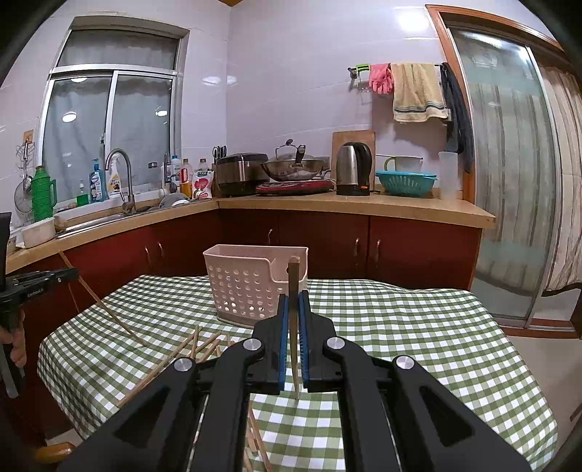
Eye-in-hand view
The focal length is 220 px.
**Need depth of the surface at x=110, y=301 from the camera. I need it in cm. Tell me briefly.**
46.5 cm or so.

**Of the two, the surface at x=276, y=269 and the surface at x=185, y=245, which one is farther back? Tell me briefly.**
Looks like the surface at x=185, y=245.

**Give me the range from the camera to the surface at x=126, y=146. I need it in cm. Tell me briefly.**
114.9 cm.

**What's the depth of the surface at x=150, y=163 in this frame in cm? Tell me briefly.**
Looks like 122.2 cm.

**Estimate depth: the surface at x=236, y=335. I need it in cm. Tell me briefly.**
About 38.3 cm from the camera.

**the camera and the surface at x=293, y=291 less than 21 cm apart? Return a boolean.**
true

